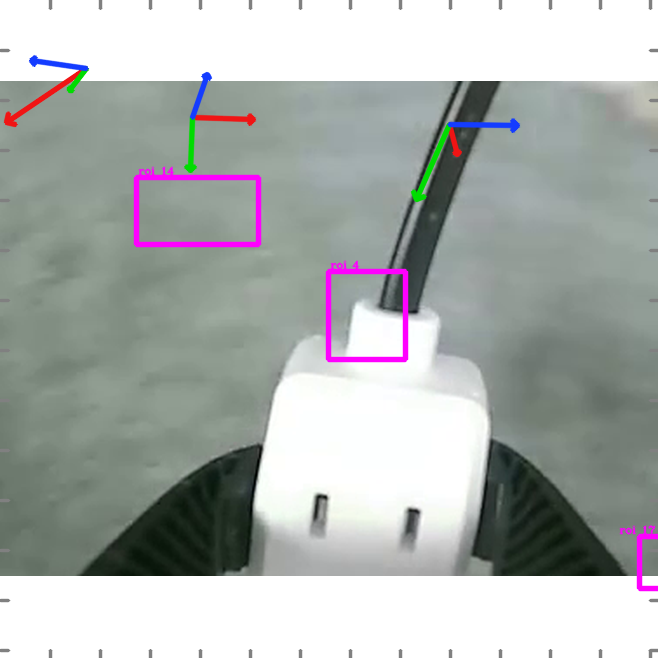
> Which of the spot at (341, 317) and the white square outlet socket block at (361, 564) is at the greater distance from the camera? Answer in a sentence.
That would be the spot at (341, 317).
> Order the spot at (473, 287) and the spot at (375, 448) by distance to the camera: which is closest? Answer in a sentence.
The spot at (375, 448) is nearer.
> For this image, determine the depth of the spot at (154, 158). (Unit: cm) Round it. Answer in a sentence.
It's about 20 cm away.
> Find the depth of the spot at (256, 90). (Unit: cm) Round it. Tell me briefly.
Roughly 20 cm from the viewpoint.
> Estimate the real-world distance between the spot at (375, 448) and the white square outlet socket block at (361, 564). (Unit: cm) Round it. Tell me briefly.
About 2 cm, straight-line.
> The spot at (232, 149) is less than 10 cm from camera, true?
nope
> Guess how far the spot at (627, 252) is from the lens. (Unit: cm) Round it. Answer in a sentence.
It's roughly 20 cm from the lens.
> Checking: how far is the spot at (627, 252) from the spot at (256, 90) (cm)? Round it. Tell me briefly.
roughly 10 cm
